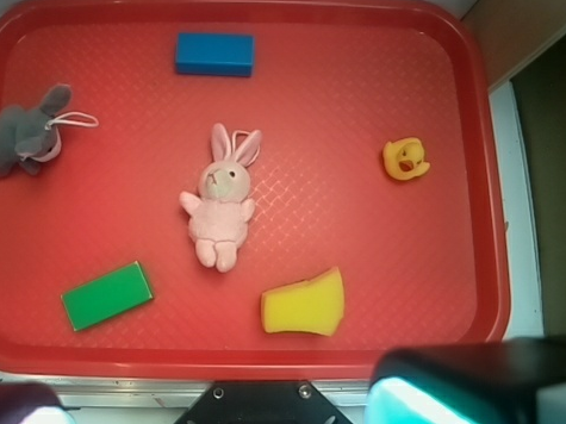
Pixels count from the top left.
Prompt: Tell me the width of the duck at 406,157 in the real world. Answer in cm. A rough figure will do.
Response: 3 centimetres, roughly.

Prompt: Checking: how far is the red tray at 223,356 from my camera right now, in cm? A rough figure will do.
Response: The depth is 27 centimetres.

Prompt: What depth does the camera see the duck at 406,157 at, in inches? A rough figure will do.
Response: The duck at 406,157 sits about 11 inches away.

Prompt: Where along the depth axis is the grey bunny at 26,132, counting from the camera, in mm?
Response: Somewhere near 267 millimetres.

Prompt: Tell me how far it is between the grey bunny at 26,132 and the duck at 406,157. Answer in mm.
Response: approx 271 millimetres

